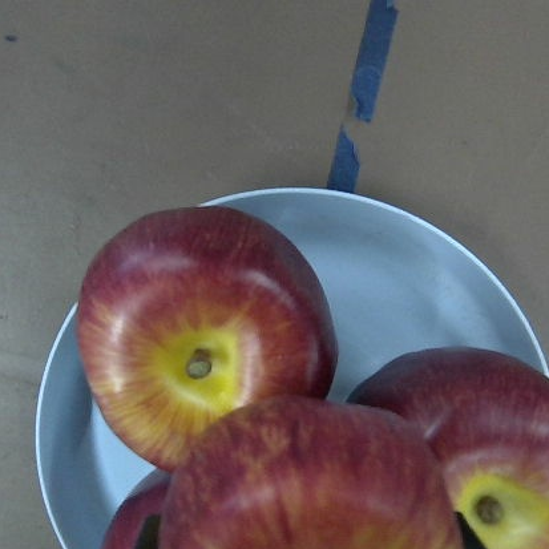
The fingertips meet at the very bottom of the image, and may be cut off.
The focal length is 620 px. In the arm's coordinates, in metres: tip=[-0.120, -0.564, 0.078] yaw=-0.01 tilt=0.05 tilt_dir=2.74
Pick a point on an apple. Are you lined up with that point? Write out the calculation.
Apple: at (309, 525)
Going straight down, the gripper lands at: (299, 456)
Offset right in the picture ≈ 0.002 m
Offset up in the picture ≈ 0.024 m (measured in the arm's xy plane; from this camera angle, the point appears below the landing spot)
Picture right, in the arm's axes = (cos(yaw), sin(yaw)) = (cos(-0.01), sin(-0.01)) = (1.000, -0.010)
Picture up, in the arm's axes = (-sin(yaw), cos(yaw)) = (0.010, 1.000)
Move = offset right × picture right + offset up × picture up = 0.002 × (1.000, -0.010) + 0.024 × (0.010, 1.000) = (0.002, 0.024) m
Target = tip + move = (-0.120, -0.564) + (0.002, 0.024) = (-0.118, -0.540) m
Distance to move = √(0.002² + 0.024²) = 0.024 m
Lined up (within 0.02 m)? 0.024 ≥ 0.02, so no
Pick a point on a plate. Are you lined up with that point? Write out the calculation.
Plate: at (406, 289)
Going straight down, the gripper lands at: (299, 456)
Offset right in the picture ≈ 0.038 m
Offset up in the picture ≈ 0.062 m
Picture right, in the arm's axes = (cos(yaw), sin(yaw)) = (cos(-0.01), sin(-0.01)) = (1.000, -0.010)
Picture up, in the arm's axes = (-sin(yaw), cos(yaw)) = (0.010, 1.000)
Move = offset right × picture right + offset up × picture up = 0.038 × (1.000, -0.010) + 0.062 × (0.010, 1.000) = (0.039, 0.062) m
Target = tip + move = (-0.120, -0.564) + (0.039, 0.062) = (-0.081, -0.502) m
Distance to move = √(0.039² + 0.062²) = 0.073 m
Lined up (within 0.02 m)? 0.073 ≥ 0.02, so no
